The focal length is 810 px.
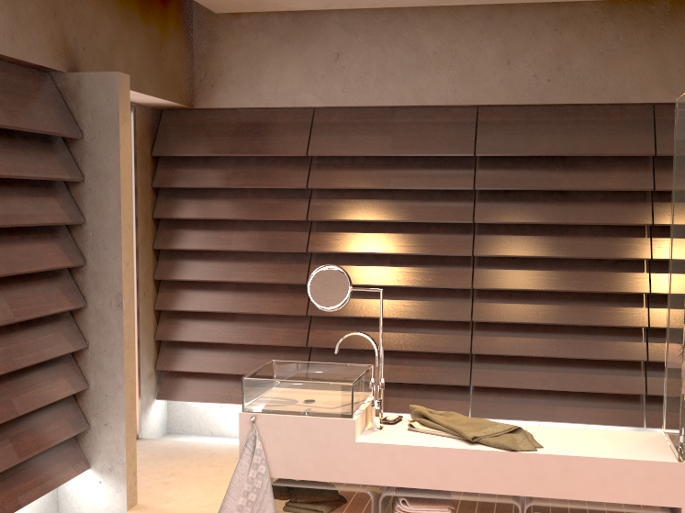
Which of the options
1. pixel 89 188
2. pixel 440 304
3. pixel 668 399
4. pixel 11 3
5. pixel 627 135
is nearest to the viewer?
pixel 668 399

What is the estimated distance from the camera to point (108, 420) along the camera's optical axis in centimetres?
379

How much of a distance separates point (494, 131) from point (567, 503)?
2.48 metres

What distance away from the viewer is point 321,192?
193 inches

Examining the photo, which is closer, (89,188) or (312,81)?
(89,188)

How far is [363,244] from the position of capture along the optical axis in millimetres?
4791

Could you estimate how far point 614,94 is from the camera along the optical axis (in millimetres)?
4452

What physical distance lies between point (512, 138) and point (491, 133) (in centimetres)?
12

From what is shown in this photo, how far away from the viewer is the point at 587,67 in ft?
14.7

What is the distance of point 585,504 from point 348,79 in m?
2.95

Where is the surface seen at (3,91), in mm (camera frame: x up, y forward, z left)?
(650, 3312, 1334)

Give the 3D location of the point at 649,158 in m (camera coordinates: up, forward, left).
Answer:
(0.55, 4.45, -1.71)

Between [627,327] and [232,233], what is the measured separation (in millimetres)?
2383

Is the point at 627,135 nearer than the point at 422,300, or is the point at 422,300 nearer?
the point at 627,135

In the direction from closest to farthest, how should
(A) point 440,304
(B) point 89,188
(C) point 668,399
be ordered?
(C) point 668,399 < (B) point 89,188 < (A) point 440,304

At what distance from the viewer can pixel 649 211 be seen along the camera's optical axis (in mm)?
4407

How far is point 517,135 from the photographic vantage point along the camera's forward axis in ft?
15.0

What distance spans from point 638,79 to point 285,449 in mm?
2910

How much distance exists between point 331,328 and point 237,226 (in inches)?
33.7

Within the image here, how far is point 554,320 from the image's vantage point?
453cm

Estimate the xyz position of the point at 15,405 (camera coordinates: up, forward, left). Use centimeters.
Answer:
(-59, 331, 130)

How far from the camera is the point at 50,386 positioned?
3560 millimetres

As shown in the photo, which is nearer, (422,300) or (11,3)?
(11,3)
